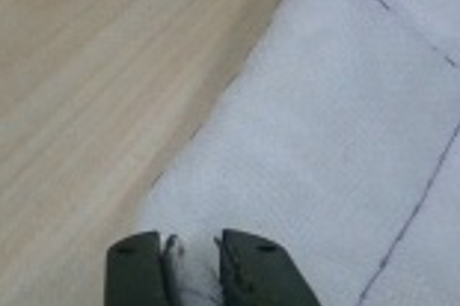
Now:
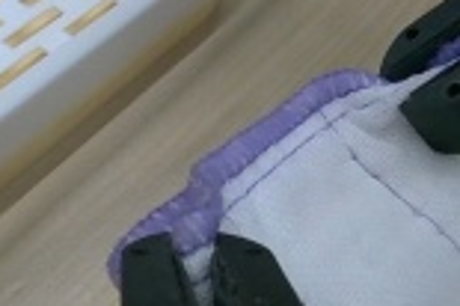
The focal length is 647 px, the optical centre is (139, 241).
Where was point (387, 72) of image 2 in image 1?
moved
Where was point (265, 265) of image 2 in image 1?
on the gripper
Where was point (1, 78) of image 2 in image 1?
out of view
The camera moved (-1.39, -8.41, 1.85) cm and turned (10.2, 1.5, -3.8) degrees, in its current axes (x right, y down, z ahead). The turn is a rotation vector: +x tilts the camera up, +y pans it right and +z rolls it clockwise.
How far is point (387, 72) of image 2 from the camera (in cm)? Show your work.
In image 1: it moved, so can't triangulate
Depth by eye ~ 14.6 cm
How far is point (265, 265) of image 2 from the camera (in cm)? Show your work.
In image 1: it moves with the camera, so can't triangulate
Depth by eye ~ 9.5 cm
